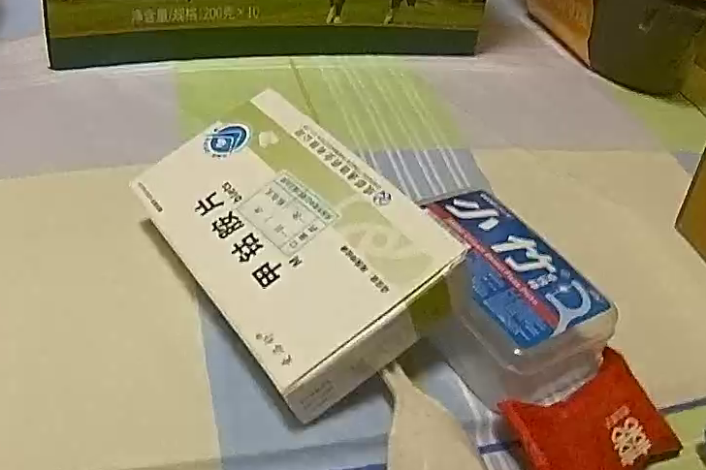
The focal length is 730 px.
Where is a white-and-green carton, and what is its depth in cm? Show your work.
Position in the image: (313, 254)
Endpoints: (216, 305), (385, 179)
Size in the image = sqrt((385 - 216)^2 + (305 - 179)^2) = 211 px
True size ≈ 6.9 cm
Depth = focal length * true size / size in the image = 730 * 6.9 / 211 = 23.9 cm
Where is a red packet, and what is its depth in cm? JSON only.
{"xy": [588, 443], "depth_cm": 20.7}
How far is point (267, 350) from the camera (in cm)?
21.4
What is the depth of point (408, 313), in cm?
21.0
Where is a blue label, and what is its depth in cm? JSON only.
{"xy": [529, 290], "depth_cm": 22.8}
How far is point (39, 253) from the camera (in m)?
0.278
